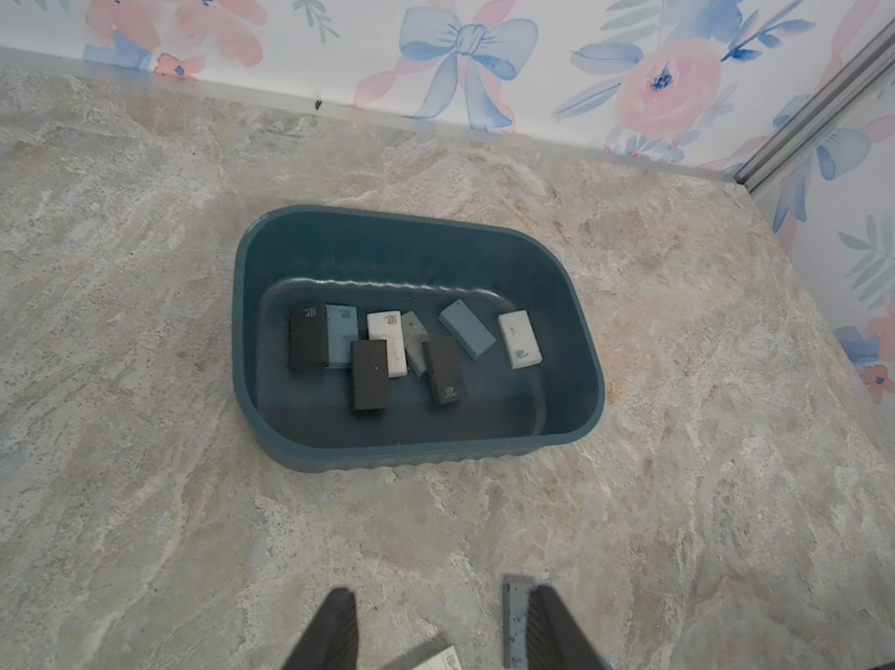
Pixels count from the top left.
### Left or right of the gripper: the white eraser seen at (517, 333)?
Right, I think.

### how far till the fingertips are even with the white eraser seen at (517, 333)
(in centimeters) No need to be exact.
About 31 cm, forward only.

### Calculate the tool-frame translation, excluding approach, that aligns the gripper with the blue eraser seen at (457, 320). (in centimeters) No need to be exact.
It's 1 cm right and 9 cm down in the gripper's frame.

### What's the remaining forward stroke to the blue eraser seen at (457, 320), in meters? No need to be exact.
0.30 m forward.

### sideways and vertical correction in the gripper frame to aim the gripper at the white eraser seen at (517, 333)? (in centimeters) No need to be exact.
Go 6 cm right and 11 cm down.

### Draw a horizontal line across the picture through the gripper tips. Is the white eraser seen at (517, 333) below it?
No.

